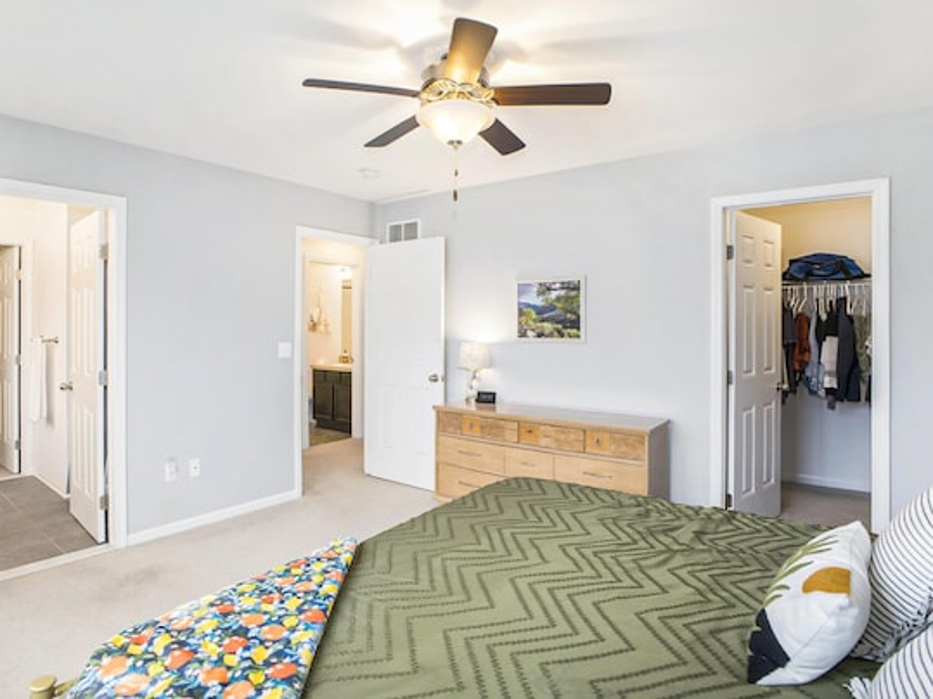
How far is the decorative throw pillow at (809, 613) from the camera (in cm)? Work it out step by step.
Edge pixels: (855, 521), (784, 685)
Real size: about 35.0 cm
Size in the image = sqrt((855 - 784)^2 + (685 - 521)^2) = 179 px
Focal length: about 570 px
Depth = focal length * real size / size in the image = 570 * 35.0 / 179 = 111.5 cm
